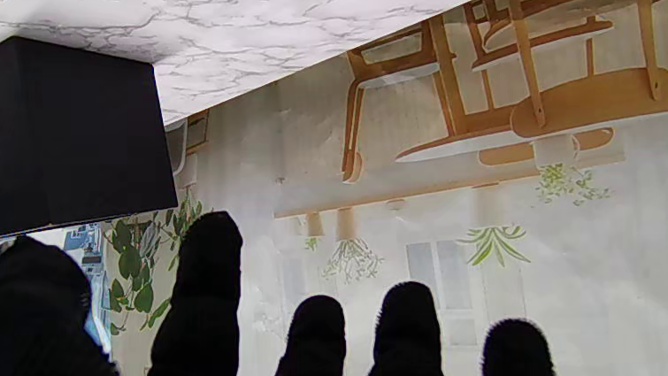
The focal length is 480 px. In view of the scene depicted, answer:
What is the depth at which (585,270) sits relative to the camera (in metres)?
0.602

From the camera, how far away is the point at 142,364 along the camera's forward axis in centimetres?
98.7

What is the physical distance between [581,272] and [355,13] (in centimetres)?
40.8

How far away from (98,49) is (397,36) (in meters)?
0.441

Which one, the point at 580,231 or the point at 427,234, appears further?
the point at 427,234

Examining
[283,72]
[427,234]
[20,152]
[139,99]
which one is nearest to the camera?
[20,152]

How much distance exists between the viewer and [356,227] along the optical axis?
0.738m

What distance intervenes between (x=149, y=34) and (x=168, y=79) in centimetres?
13.8

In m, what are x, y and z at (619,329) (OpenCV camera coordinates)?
(0.330, 0.166, 0.585)

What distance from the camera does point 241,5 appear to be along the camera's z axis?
0.386 m

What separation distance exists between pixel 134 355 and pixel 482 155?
82.7 centimetres

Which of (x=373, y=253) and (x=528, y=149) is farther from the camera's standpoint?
(x=373, y=253)

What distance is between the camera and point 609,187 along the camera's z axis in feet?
1.963

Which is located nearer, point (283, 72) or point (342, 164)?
point (283, 72)

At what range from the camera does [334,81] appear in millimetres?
780

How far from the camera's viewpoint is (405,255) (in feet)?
2.293

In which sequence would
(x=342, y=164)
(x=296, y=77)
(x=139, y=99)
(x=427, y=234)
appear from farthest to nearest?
(x=296, y=77)
(x=342, y=164)
(x=427, y=234)
(x=139, y=99)

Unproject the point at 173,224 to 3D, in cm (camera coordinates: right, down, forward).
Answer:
(-33.4, 7.6, 97.3)

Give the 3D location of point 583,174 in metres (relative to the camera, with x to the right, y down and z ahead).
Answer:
(0.295, -0.014, 0.611)

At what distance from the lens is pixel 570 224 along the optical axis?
61.2cm

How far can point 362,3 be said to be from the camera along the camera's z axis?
0.435m

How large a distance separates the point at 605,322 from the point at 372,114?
15.92 inches

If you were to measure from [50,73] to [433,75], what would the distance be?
0.491 meters
